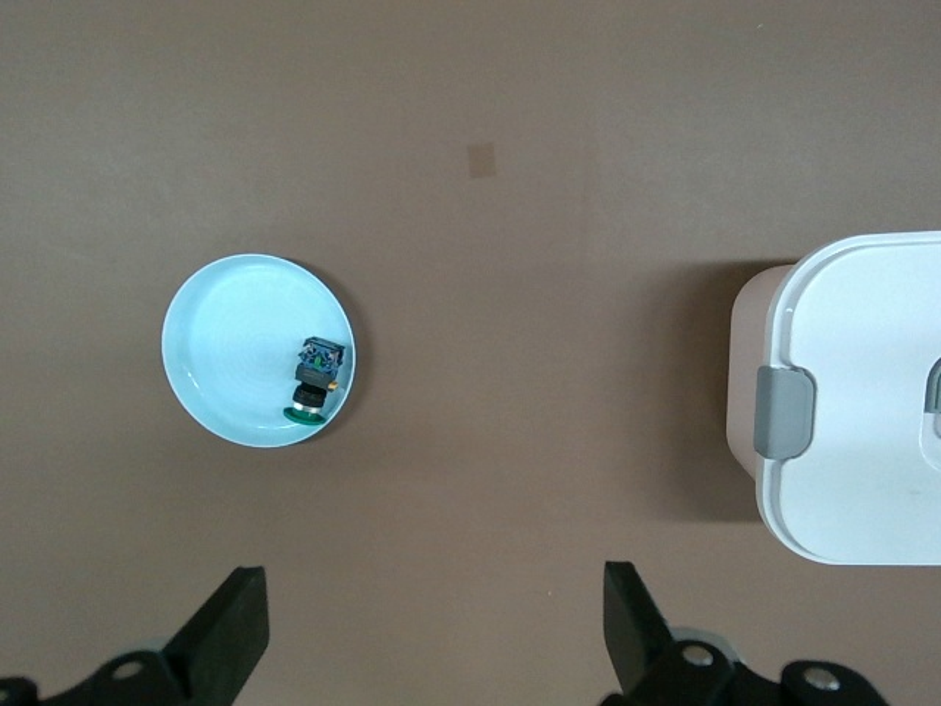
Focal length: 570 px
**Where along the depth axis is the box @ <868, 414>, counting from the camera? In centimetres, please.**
39.0 centimetres

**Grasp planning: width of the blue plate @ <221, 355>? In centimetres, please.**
18.7 centimetres

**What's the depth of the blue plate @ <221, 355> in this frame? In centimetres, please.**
55.4 centimetres

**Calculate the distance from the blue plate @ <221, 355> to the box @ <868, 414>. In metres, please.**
0.546 metres

